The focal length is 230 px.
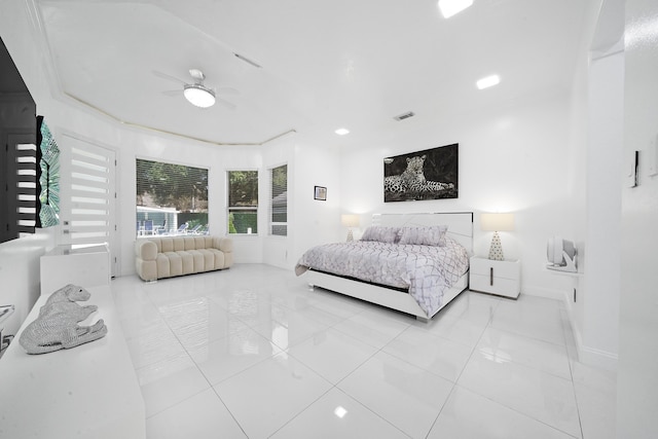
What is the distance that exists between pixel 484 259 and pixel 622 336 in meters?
2.84

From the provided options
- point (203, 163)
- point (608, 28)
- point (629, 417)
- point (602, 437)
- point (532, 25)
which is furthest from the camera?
point (203, 163)

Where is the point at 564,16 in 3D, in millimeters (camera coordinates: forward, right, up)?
(1994, 2013, 1728)

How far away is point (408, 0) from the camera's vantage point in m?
1.83

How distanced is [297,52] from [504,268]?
369 cm

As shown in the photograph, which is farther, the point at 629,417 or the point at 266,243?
the point at 266,243

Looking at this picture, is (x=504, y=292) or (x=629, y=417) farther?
(x=504, y=292)

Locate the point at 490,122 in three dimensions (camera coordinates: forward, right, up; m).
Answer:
(3.66, 2.54, 1.51)

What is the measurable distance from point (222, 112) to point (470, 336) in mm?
4546

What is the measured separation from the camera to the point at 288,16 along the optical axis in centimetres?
199

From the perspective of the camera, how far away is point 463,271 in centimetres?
328

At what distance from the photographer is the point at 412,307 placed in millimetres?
2434

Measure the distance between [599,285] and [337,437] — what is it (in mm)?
2085

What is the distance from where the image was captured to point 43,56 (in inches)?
93.9

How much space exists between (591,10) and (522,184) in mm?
2101

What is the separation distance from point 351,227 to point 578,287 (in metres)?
3.74

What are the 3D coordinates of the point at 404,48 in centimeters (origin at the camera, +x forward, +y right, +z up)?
(235, 76, 172)

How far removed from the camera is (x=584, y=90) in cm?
202

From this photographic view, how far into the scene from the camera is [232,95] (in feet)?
10.9

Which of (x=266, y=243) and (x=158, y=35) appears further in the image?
(x=266, y=243)

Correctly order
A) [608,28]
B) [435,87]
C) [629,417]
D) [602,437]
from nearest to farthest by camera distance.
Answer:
[629,417], [602,437], [608,28], [435,87]

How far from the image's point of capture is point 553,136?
3158 mm

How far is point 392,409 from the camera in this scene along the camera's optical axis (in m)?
1.33
